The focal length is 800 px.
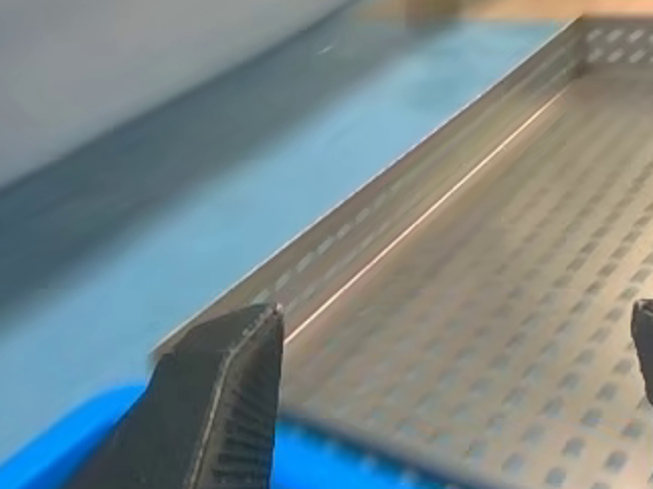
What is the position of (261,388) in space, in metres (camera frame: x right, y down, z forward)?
(-0.007, 0.016, 0.090)

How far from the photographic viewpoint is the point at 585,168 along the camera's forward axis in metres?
0.43

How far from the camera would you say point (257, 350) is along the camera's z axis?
9.0 centimetres

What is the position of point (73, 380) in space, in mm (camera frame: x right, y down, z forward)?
(-113, 62, 361)

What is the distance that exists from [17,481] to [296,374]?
13.5cm

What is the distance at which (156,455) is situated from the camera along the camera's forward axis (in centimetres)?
7.0

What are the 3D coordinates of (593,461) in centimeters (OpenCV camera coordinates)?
(8.8, 7.2, 25.4)

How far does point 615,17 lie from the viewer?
52.0cm

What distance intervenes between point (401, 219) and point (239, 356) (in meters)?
0.33

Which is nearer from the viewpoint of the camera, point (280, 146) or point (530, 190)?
point (530, 190)

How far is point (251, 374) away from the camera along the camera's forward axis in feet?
0.28

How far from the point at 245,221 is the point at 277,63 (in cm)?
30.1

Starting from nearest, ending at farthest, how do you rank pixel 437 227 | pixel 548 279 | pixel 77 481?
pixel 77 481
pixel 548 279
pixel 437 227

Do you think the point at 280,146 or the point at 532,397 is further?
the point at 280,146

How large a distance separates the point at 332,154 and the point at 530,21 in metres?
0.26

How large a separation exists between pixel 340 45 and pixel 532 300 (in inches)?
17.72

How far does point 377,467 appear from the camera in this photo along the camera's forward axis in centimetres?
27.3

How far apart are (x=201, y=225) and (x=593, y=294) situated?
234 millimetres

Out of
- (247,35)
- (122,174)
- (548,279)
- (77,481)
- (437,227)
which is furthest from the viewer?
(247,35)

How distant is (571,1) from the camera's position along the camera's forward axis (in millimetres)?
691

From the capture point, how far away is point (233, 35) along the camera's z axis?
2.390ft

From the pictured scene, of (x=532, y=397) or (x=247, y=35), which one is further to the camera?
(x=247, y=35)

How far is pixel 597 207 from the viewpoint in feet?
1.29
